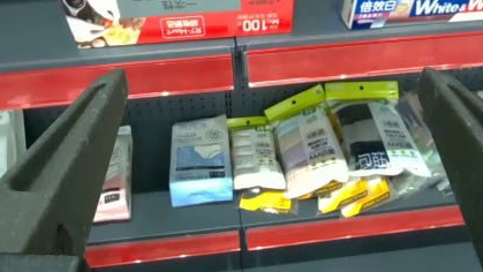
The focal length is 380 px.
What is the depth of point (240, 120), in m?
0.865
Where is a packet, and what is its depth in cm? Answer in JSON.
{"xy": [258, 173], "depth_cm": 77.0}
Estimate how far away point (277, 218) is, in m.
0.762
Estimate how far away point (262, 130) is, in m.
0.836
